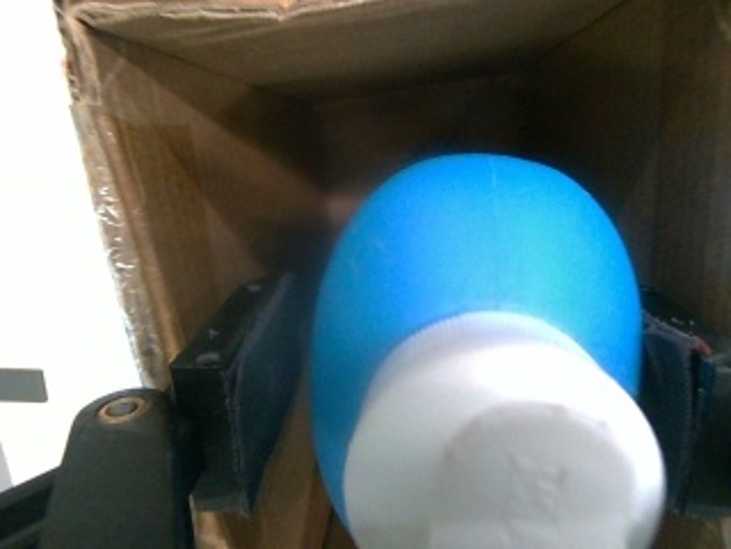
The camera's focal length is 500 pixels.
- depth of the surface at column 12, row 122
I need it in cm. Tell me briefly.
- Roughly 26.3 centimetres.
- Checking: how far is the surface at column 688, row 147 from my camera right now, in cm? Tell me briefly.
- Looks like 8.5 centimetres.
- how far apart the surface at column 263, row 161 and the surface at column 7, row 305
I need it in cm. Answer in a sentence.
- That's roughly 23.2 centimetres.
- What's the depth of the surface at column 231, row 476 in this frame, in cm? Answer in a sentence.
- The depth is 7.1 centimetres.
